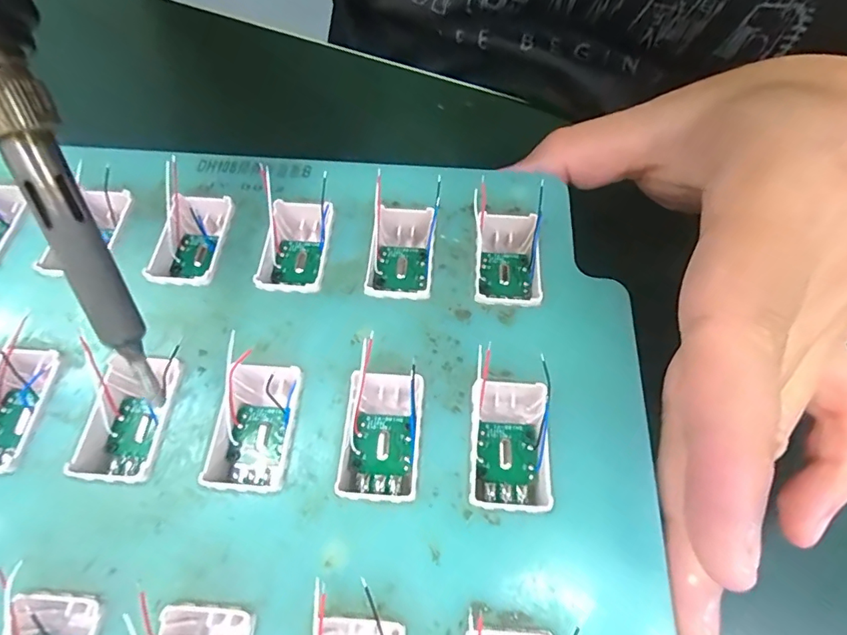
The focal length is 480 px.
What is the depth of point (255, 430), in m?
0.12
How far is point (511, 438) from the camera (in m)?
0.12
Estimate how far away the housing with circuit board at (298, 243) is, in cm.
15.0
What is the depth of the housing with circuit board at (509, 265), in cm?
14.9
